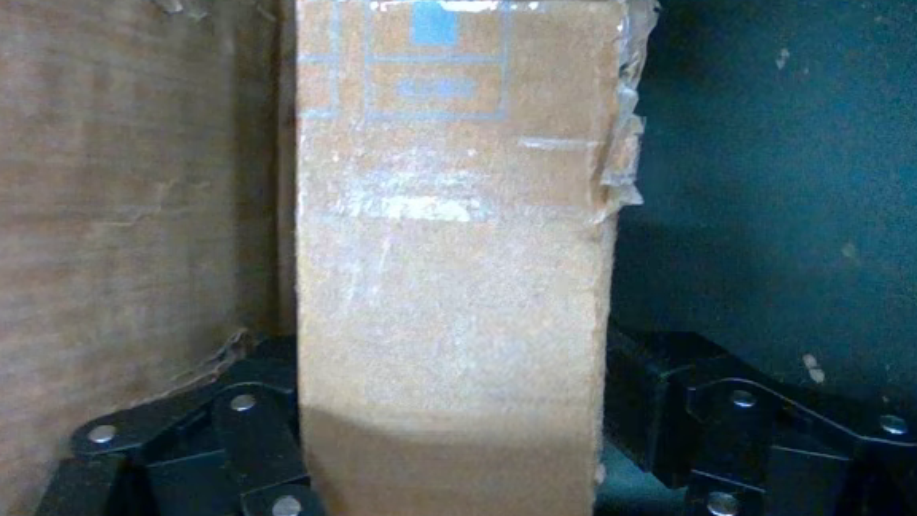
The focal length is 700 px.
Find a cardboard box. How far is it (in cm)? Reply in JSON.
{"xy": [454, 297], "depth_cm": 11.8}
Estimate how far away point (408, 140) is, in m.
0.12
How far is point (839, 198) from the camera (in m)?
0.20
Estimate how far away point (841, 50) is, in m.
0.19
